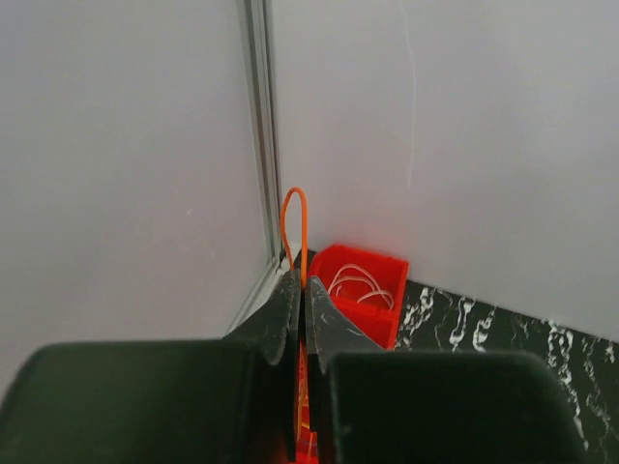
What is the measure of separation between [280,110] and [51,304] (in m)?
0.40

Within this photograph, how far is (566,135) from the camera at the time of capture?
449 mm

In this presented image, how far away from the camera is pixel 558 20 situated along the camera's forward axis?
1.230 ft

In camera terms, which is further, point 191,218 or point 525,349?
point 525,349

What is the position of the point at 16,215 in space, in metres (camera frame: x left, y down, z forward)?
(0.218, -0.015, 0.276)

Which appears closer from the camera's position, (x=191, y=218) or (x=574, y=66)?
(x=574, y=66)

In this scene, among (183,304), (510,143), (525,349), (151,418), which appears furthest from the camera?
(525,349)

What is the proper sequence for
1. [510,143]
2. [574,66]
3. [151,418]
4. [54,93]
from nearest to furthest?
[151,418] → [54,93] → [574,66] → [510,143]

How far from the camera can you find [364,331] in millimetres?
89

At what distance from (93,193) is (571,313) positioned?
748 millimetres

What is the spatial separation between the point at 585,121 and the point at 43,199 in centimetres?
55.4

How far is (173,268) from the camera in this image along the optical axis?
48.9cm

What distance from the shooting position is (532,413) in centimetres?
3.0

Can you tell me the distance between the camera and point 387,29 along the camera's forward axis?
0.44 m

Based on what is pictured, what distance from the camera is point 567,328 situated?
26.68 inches

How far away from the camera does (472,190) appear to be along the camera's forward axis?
55.2cm

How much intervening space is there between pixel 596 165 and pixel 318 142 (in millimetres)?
369

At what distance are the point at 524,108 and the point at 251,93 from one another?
0.36m

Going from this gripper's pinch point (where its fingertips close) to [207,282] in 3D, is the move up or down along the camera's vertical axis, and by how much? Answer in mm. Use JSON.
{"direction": "down", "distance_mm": 54}

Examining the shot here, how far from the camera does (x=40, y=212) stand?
0.960ft

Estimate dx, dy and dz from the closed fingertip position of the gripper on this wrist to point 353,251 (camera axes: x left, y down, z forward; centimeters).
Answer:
(-8.2, 1.1, 56.2)

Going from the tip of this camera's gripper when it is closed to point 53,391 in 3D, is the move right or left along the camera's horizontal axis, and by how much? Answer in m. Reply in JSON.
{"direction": "left", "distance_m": 0.020}

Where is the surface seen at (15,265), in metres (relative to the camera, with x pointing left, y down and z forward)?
(0.226, 0.023, 0.286)

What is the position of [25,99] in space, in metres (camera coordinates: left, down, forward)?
(0.199, -0.095, 0.260)

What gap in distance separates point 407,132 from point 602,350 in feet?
1.71

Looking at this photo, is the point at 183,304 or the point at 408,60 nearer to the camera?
the point at 408,60

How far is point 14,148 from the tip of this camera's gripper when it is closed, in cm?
24.9
